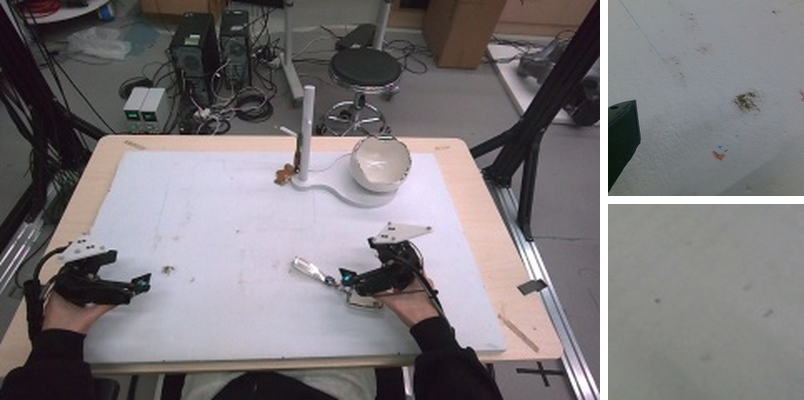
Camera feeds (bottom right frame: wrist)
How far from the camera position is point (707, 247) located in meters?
0.193

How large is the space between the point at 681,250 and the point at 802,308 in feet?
0.187

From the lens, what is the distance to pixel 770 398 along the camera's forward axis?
153mm

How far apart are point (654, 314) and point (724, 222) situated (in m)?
0.063

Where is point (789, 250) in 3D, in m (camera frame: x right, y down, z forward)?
(0.036, -0.022, 0.197)

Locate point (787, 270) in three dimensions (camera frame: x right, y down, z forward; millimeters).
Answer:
(34, -13, 190)

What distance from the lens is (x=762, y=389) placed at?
0.507 ft

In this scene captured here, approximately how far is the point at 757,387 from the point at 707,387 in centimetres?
1.8

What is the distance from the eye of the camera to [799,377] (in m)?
0.159

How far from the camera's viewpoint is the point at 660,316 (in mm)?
168

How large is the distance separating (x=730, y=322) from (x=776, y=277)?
3.1 cm

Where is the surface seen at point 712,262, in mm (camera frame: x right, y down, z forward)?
(2, -17, 188)

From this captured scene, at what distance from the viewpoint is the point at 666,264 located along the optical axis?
18.5 cm

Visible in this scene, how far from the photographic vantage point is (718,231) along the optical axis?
0.657 ft

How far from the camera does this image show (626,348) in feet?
0.519

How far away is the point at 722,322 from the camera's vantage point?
170mm
